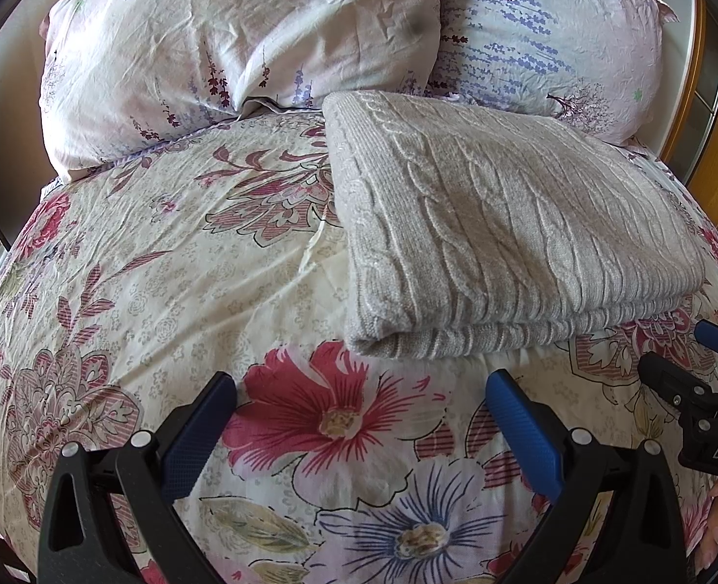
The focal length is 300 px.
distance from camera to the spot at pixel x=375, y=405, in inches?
4.1
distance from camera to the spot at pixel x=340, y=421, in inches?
3.9
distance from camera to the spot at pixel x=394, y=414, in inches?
4.0
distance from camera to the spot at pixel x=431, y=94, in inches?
11.1
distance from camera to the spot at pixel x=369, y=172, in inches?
4.3
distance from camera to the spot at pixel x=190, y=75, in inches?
7.7
